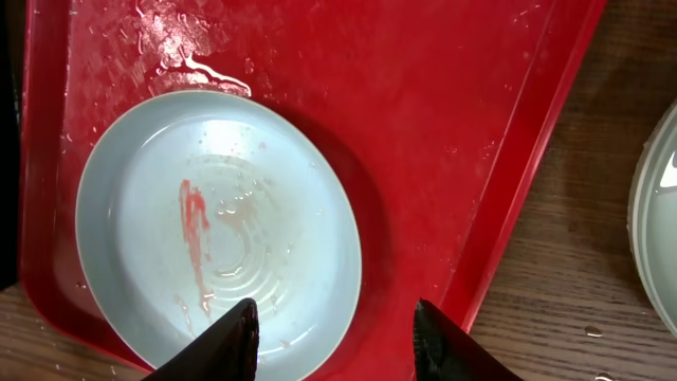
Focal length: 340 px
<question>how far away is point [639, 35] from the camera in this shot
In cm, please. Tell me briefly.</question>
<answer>Approximately 16 cm.</answer>
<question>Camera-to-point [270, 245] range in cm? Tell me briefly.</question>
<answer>It's about 21 cm away.</answer>
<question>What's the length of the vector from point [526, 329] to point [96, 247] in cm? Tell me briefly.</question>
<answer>That's roughly 27 cm.</answer>
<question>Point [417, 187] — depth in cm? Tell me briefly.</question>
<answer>Around 19 cm.</answer>
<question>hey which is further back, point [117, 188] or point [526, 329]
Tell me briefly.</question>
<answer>Point [117, 188].</answer>
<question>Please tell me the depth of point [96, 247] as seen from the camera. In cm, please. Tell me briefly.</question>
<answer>The depth is 23 cm.</answer>
